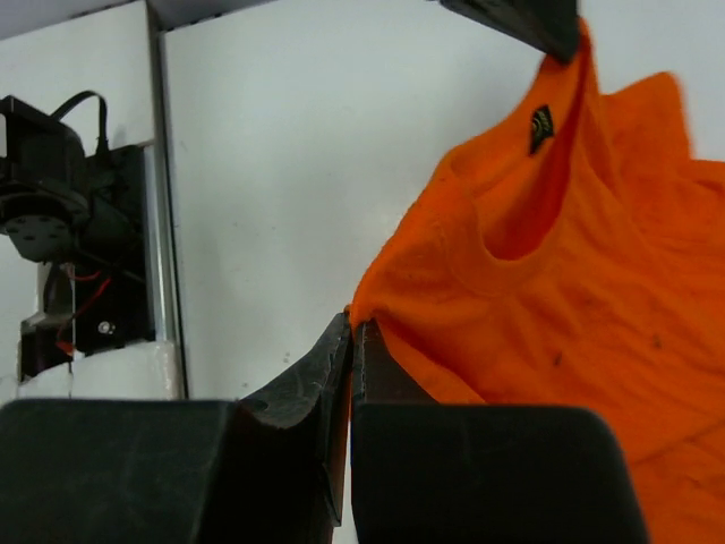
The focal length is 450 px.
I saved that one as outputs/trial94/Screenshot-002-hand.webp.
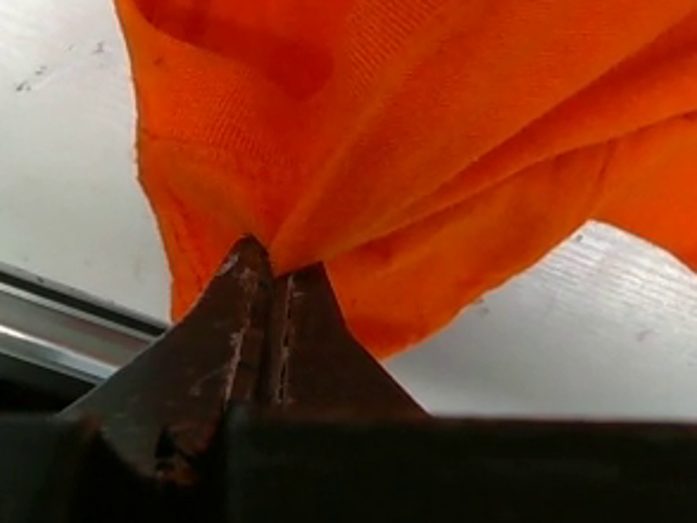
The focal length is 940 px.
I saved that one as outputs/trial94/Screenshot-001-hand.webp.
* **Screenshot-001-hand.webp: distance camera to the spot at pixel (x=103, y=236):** 0.269 meters
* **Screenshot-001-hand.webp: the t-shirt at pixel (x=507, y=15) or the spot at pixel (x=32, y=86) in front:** the t-shirt at pixel (x=507, y=15)
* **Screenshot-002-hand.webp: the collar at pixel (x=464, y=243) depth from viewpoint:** 0.188 meters
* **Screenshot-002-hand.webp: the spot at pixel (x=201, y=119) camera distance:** 0.458 meters
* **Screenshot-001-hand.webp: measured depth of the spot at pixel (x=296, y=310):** 0.113 meters
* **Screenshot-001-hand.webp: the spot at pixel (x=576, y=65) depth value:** 0.204 meters
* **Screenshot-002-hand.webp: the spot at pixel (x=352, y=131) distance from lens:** 0.430 meters
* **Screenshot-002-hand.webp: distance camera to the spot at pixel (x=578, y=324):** 0.330 meters
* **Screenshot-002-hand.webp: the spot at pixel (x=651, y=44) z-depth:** 0.420 meters
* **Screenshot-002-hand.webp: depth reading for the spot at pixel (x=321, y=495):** 0.064 meters
